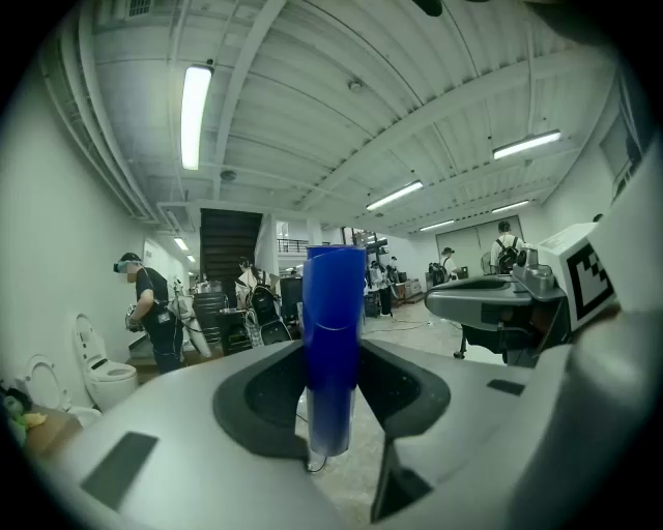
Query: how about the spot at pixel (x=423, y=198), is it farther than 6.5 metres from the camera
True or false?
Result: False
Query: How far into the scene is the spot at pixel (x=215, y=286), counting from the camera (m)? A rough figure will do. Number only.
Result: 3.3
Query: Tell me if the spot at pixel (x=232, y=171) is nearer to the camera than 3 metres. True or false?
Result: True
